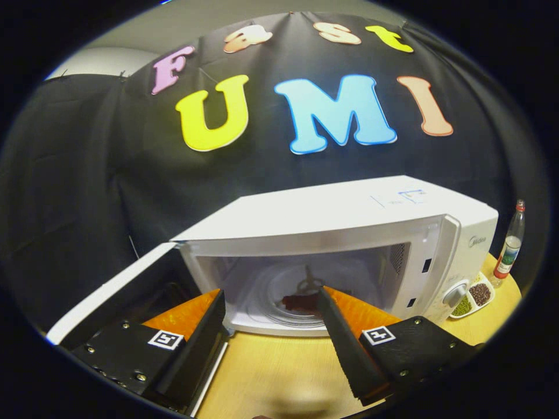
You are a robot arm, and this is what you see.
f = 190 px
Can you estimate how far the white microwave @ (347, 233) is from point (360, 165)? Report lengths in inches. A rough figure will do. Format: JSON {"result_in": 18}
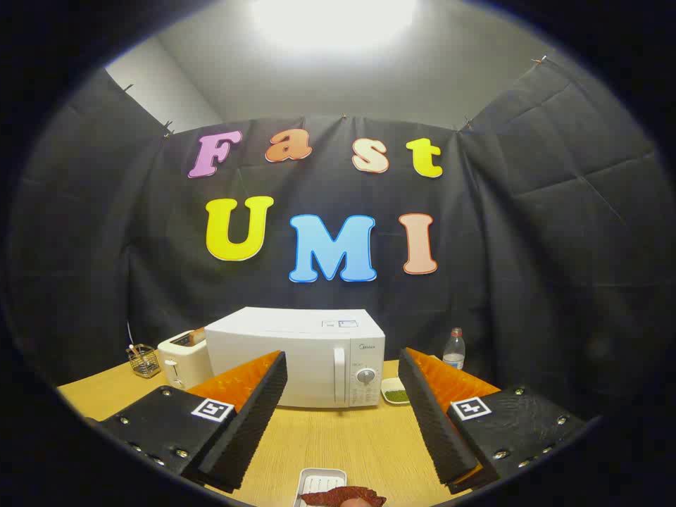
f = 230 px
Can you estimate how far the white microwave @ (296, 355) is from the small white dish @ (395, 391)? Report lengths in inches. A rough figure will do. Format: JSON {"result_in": 12}
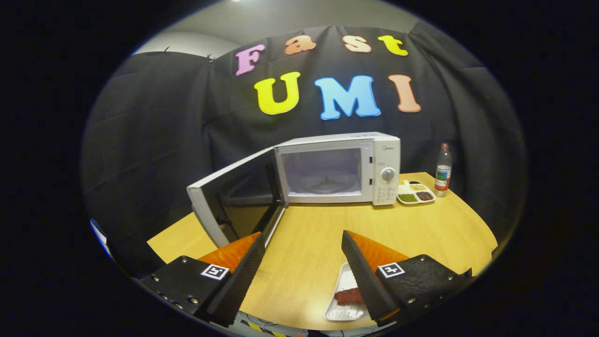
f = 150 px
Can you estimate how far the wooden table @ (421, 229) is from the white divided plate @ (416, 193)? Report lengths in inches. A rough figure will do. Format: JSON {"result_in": 8}
